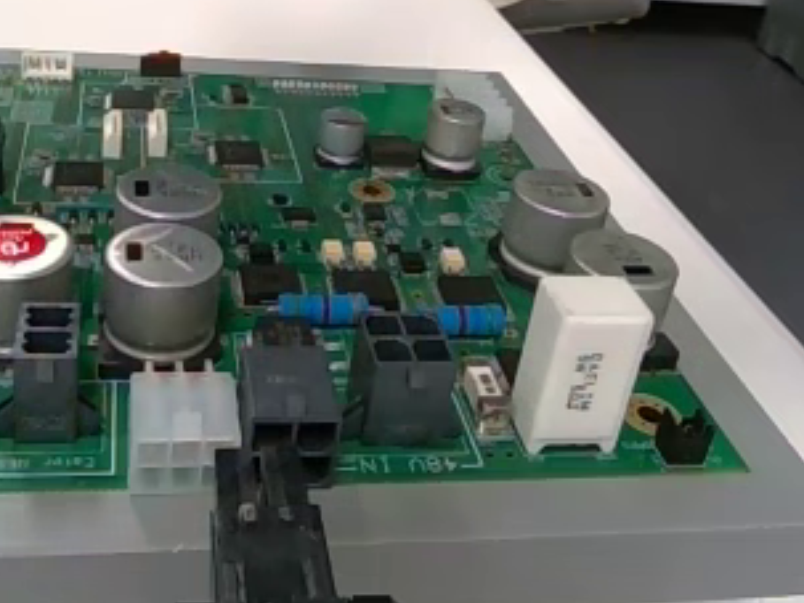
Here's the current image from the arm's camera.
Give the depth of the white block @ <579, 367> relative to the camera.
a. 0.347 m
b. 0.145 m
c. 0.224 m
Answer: b
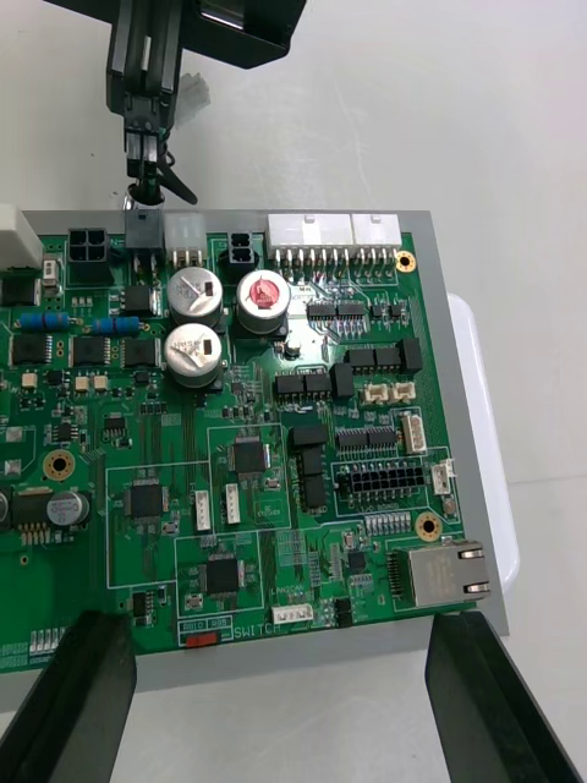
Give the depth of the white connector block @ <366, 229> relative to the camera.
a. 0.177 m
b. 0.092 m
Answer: a
